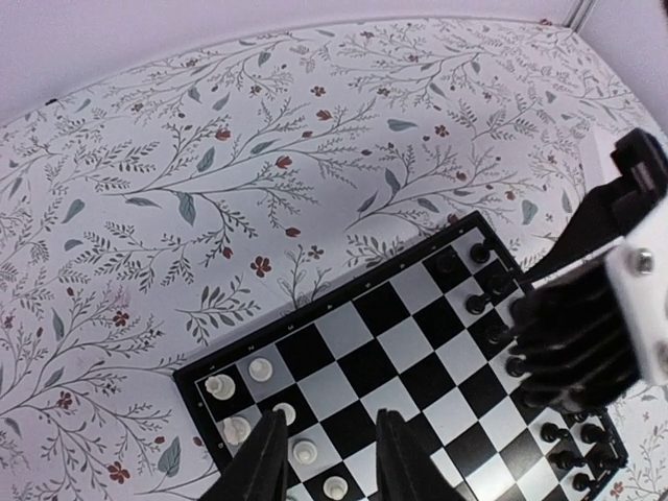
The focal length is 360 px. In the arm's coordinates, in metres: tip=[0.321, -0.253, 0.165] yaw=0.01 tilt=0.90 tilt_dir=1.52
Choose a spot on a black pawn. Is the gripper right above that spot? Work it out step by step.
Black pawn: at (550, 432)
Where the gripper would land: (316, 414)
Offset right in the image ≈ 0.179 m
Offset up in the image ≈ -0.032 m
Image right, in the arm's axes = (cos(yaw), sin(yaw)) = (cos(0.01), sin(0.01)) = (1.000, 0.010)
Image up, in the arm's axes = (-sin(yaw), cos(yaw)) = (-0.010, 1.000)
Move = offset right × image right + offset up × image up = 0.179 × (1.000, 0.010) + (-0.032) × (-0.010, 1.000) = (0.179, -0.030) m
Goal = tip + move = (0.321, -0.253) + (0.179, -0.030) = (0.500, -0.283) m
Distance to move = √(0.179² + (-0.030)²) = 0.181 m
Lined up (within 0.02 m)? 0.181 ≥ 0.02, so no
